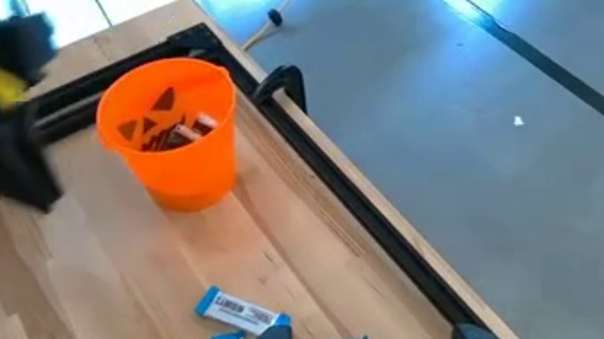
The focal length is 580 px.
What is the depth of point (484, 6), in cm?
229.5
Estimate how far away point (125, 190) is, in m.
0.697
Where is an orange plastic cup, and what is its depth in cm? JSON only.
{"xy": [178, 89], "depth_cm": 67.4}
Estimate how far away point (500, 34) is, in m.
2.191
